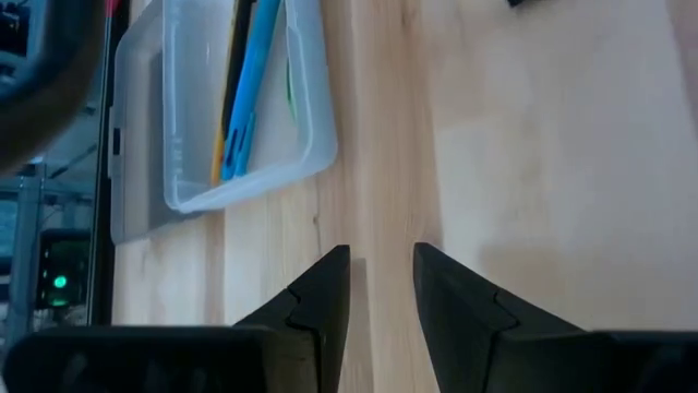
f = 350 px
1. Verify: pixel 167,88 has smaller depth from the camera than the box seen at 316,142.
nope
2. How far off is pixel 238,193 from whoever took this picture?
21.2 cm
3. Report the depth value at pixel 103,240.
39.9 cm
